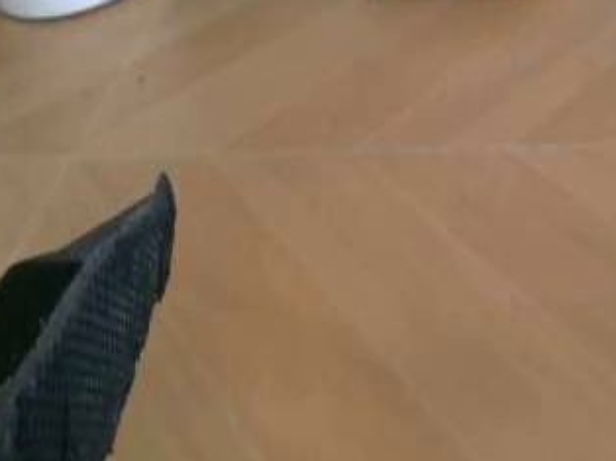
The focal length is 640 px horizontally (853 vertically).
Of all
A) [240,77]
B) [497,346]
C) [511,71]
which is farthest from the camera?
[240,77]

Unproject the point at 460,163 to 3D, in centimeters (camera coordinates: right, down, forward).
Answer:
(19.4, -6.4, 79.0)

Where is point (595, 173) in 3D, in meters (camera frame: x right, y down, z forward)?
(0.351, -0.052, 0.739)

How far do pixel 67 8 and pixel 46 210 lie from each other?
0.455 metres

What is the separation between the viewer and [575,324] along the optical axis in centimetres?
61.4

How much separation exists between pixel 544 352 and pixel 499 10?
0.542 metres

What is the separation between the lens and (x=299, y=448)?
589mm

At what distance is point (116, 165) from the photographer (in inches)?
35.55

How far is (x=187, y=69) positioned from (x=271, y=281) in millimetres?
421

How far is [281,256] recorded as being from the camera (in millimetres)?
745

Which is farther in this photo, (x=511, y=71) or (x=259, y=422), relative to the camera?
(x=511, y=71)

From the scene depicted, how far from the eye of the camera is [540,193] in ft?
2.403

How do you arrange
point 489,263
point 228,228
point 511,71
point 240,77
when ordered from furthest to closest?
point 240,77, point 511,71, point 228,228, point 489,263

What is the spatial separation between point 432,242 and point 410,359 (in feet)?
0.432

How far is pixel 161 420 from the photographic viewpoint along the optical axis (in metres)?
0.635

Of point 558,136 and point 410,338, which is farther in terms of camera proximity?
point 558,136

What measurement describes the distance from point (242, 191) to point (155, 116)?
21.8 centimetres

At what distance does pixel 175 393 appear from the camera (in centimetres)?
65.1

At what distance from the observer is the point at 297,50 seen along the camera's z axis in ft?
3.342

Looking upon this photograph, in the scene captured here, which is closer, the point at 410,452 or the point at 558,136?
the point at 410,452

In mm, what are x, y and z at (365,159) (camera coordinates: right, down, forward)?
(77, -70, 824)

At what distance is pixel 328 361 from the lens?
642 millimetres

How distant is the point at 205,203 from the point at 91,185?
0.567ft
